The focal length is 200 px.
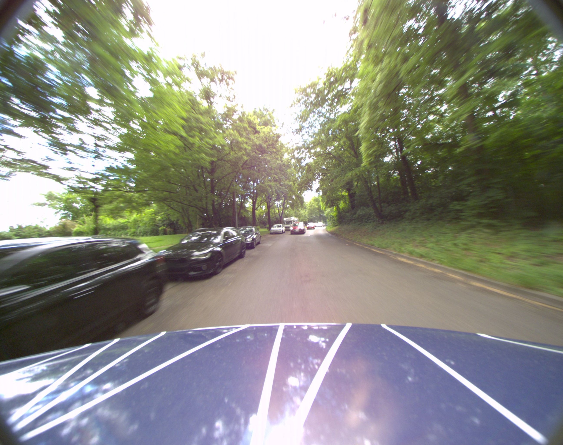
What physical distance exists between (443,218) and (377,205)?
339 inches

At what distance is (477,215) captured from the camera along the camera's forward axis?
7.31 meters

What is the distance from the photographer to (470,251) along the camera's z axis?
6354mm

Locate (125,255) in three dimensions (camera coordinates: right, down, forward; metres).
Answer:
(-2.56, 0.49, 3.21)

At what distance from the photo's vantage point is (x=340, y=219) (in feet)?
91.2

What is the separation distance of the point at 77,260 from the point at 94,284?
365 millimetres

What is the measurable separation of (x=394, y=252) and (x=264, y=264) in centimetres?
551

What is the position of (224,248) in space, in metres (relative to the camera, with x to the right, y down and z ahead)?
(-2.04, 0.83, 7.01)

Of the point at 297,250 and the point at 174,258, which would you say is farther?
the point at 297,250

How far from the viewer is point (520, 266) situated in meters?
4.70

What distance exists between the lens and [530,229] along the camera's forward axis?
6.90 meters

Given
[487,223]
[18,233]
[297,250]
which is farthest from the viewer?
[18,233]

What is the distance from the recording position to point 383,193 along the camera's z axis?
61.1 feet

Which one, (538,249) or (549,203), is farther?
(549,203)

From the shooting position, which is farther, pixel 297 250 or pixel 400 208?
pixel 400 208

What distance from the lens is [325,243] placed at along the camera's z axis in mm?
14198

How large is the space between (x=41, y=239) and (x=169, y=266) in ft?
179

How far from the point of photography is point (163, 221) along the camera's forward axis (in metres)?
35.4

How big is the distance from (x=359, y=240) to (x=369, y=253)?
404 centimetres

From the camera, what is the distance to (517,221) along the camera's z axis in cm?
810

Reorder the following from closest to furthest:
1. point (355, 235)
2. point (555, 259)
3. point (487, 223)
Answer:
point (555, 259), point (487, 223), point (355, 235)

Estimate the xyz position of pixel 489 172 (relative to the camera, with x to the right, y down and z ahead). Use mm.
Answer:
(7520, -1903, 7185)

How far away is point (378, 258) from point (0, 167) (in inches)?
546
